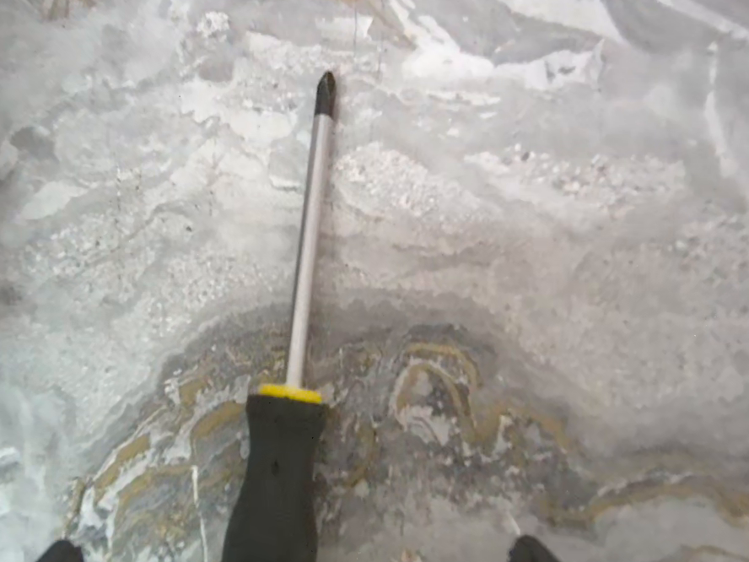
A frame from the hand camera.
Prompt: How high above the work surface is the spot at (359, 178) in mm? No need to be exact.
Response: ~0 mm.

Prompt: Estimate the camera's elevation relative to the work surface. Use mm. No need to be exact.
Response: ~135 mm.

